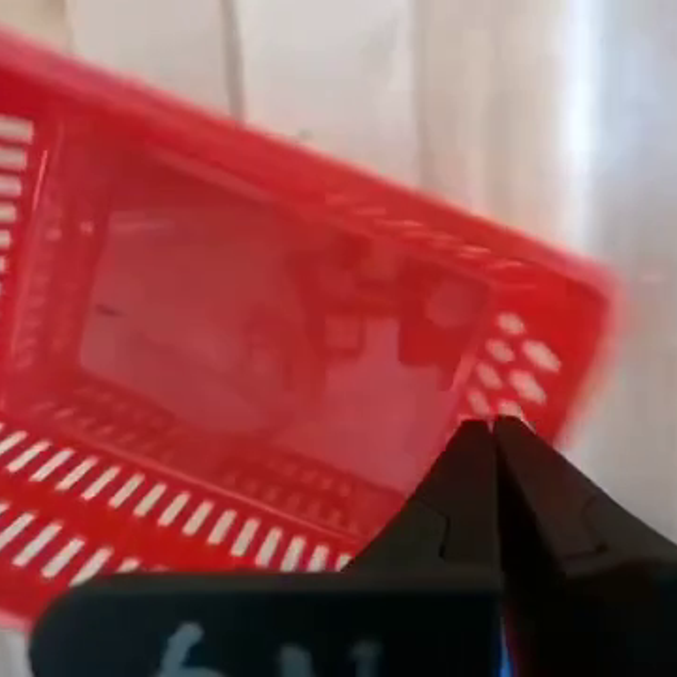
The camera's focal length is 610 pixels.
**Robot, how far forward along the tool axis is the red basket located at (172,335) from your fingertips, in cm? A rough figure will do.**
About 6 centimeters.

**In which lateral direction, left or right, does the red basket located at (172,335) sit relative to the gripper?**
Left.

